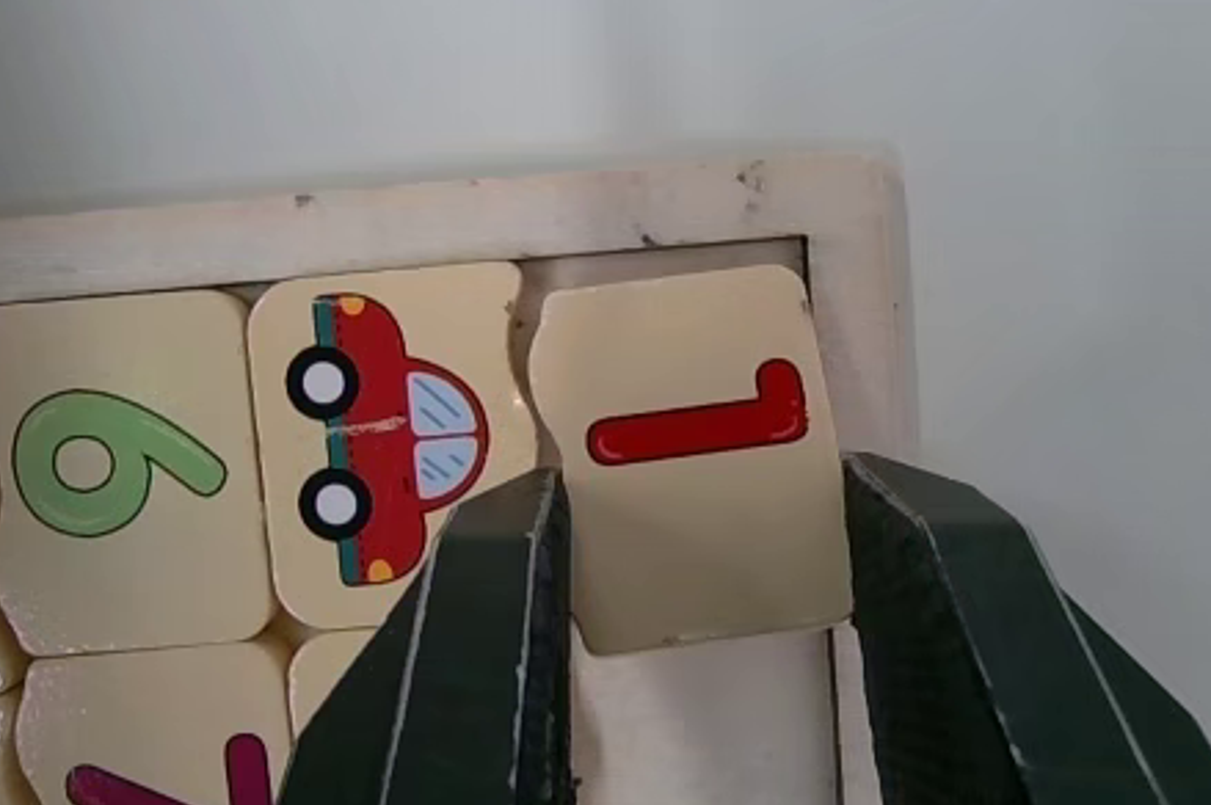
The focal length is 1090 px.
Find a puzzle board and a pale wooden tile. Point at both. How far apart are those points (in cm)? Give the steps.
Puzzle board: at (820, 216), depth ≈ 11.2 cm
Pale wooden tile: at (108, 401), depth ≈ 11.0 cm
Offset across the image ≈ 7.5 cm
Depth offset = 11.2 − 11.0 = 0.2 cm
Straight-line distance = √(offset across the image² + depth offset²) = √(7.5² + 0.2²) = 7.5 cm
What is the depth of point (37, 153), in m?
0.112
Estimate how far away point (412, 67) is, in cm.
11.2
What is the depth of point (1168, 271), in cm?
11.5
